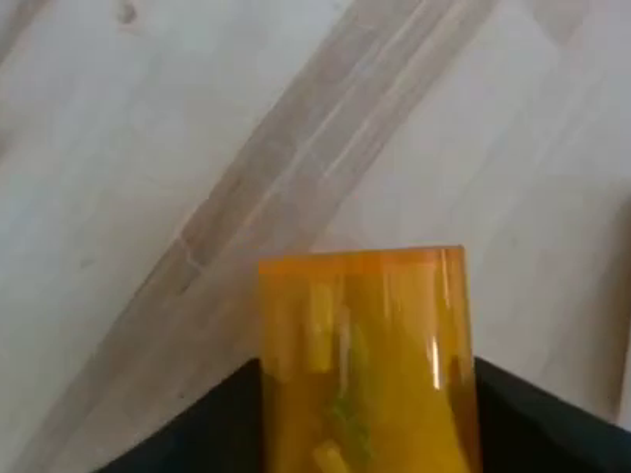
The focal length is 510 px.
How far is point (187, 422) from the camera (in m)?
0.075
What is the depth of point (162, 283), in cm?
9.6
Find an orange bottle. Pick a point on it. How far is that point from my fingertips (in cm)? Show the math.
Where the fingertips would meet: at (359, 373), depth ≈ 11.0 cm
Orange bottle: at (366, 395), depth ≈ 8.0 cm
Ahead = object depth − fingertip depth = 8.0 − 11.0 = -3.0 cm
Right of the fingertips ≈ -0.2 cm
Down from the fingertips ≈ -0.2 cm
Total distance = √(ahead² + right² + down²) = √((-3.0)² + (-0.2)² + (-0.2)²) = 3.0 cm
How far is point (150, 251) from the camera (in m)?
0.095
